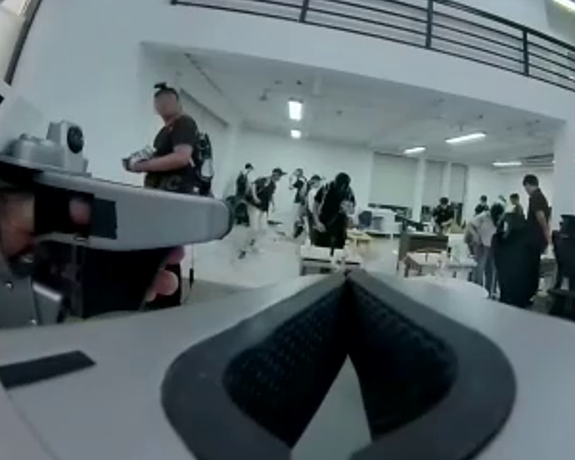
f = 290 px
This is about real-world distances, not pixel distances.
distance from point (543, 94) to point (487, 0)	1.60 m.
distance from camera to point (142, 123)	3.18 m.
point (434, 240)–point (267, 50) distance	3.93 m.
